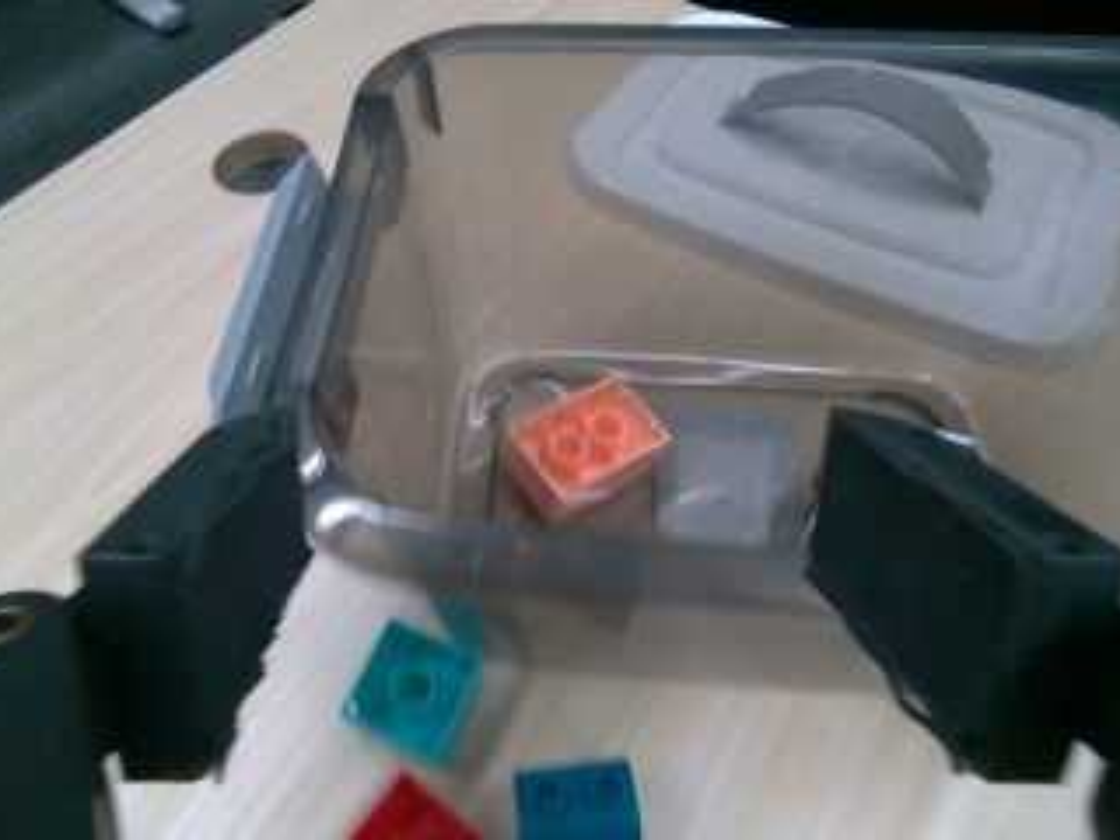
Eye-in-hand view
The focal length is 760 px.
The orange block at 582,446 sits 27 centimetres from the camera.
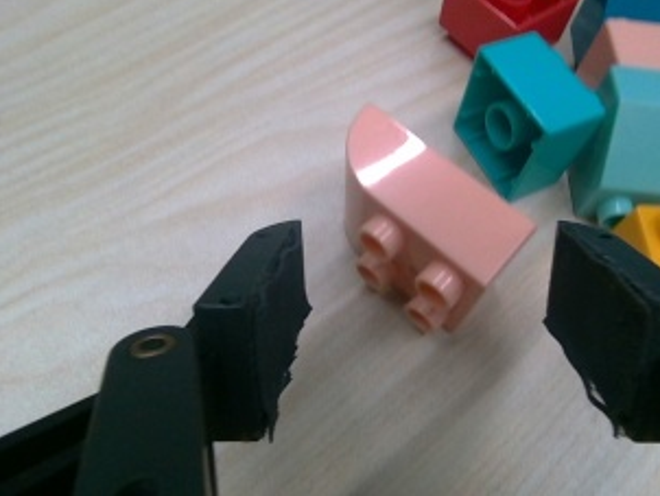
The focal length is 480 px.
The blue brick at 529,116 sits 12 centimetres from the camera.
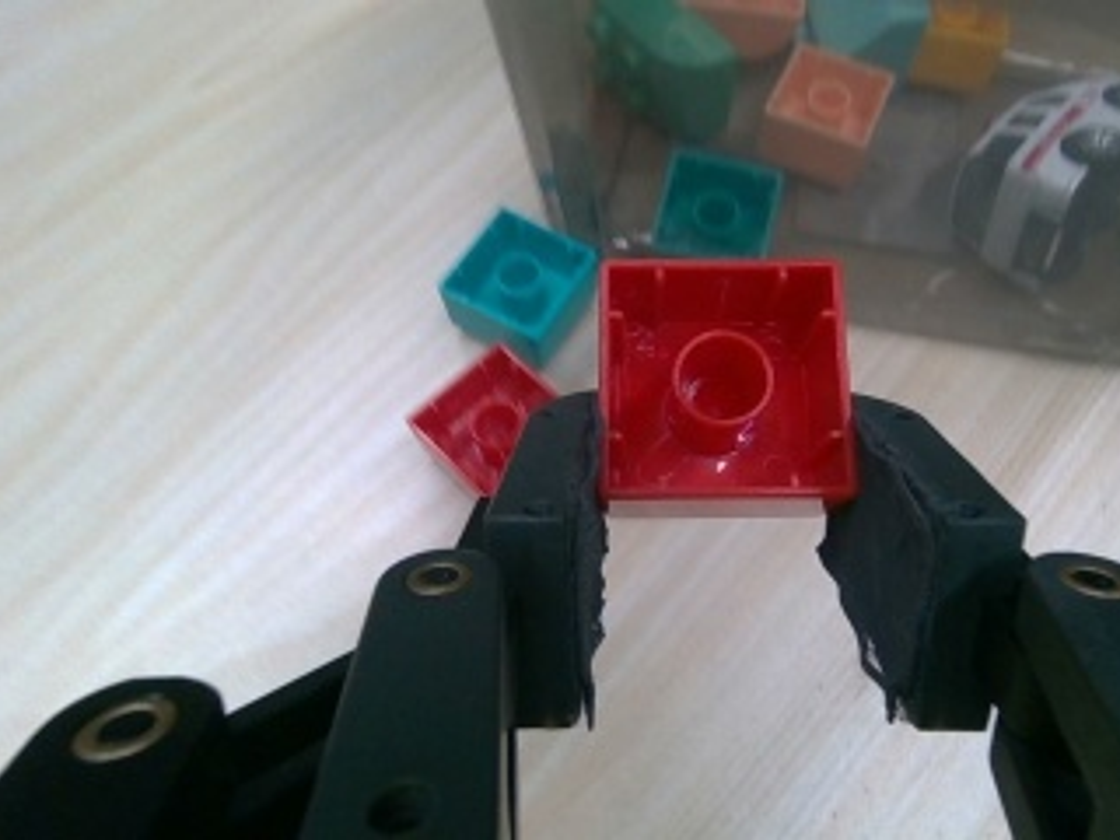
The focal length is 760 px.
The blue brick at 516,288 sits 22 centimetres from the camera.
